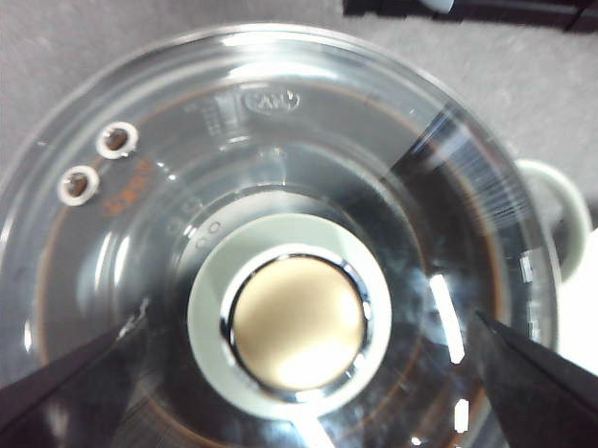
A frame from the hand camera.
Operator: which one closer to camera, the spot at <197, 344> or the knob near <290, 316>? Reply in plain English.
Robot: Checking the spot at <197, 344> against the knob near <290, 316>, the one with less depth is the knob near <290, 316>.
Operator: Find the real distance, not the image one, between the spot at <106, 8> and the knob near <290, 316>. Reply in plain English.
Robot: The actual distance between the spot at <106, 8> and the knob near <290, 316> is close to 0.313 meters.
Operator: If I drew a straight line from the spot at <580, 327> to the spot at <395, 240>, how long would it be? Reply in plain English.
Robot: The distance from the spot at <580, 327> to the spot at <395, 240> is 0.179 meters.
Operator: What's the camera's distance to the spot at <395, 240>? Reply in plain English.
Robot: Seen from the camera, the spot at <395, 240> lies at a depth of 0.272 meters.
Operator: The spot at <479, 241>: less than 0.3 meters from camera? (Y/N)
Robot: Y
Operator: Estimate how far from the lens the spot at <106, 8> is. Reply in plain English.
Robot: The spot at <106, 8> sits 0.333 meters from the camera.
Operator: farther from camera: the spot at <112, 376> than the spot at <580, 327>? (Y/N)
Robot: N
